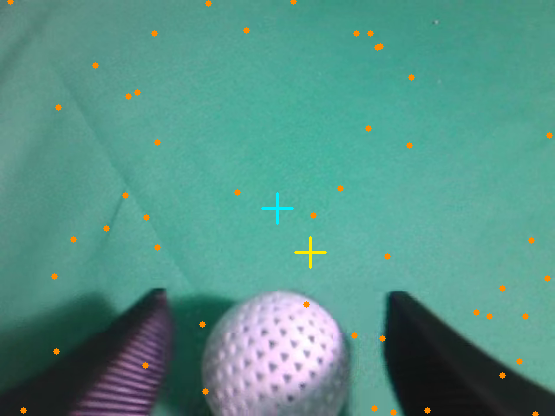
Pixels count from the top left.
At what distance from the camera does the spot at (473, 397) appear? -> Somewhere near 0.069 metres.
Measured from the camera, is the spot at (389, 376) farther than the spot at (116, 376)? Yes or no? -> yes
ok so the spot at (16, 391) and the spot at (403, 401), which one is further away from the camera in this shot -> Probably the spot at (403, 401).
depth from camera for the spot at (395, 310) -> I'd say 0.105 metres.
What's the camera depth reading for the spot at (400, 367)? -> Estimated at 0.103 metres.
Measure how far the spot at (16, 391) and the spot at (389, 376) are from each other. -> Somewhere around 0.085 metres.
